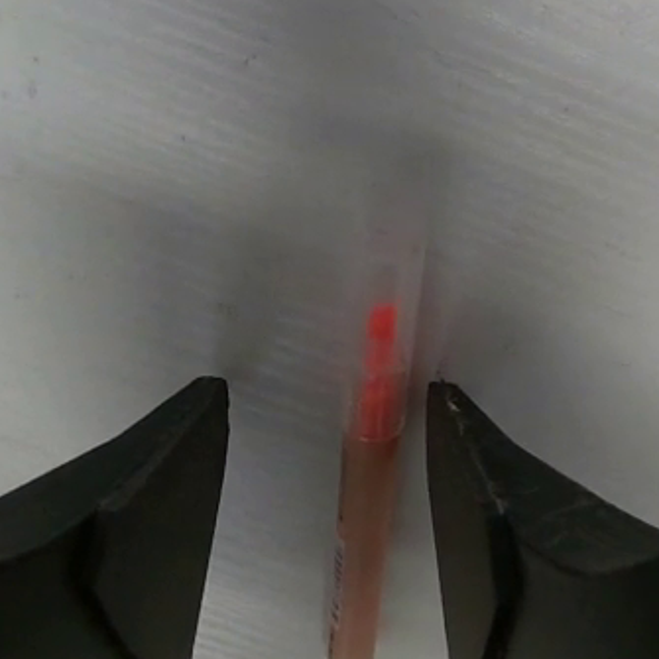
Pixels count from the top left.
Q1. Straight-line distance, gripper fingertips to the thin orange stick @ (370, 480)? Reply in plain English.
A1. Distance is 22 millimeters.

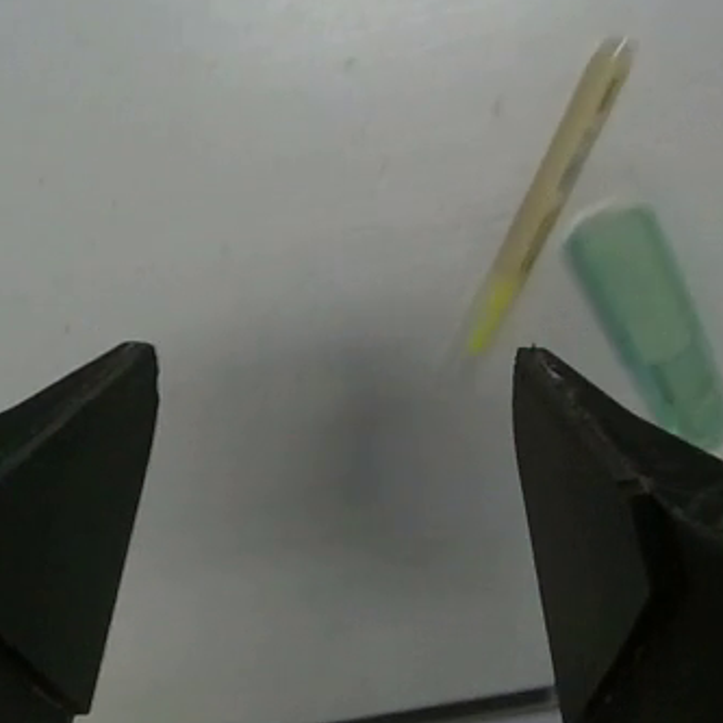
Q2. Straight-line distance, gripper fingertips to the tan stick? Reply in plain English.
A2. Distance is 137 millimeters.

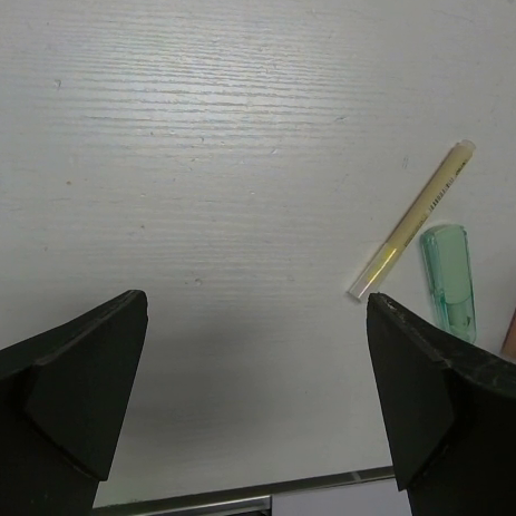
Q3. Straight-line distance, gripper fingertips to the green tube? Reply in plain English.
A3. Distance is 171 millimeters.

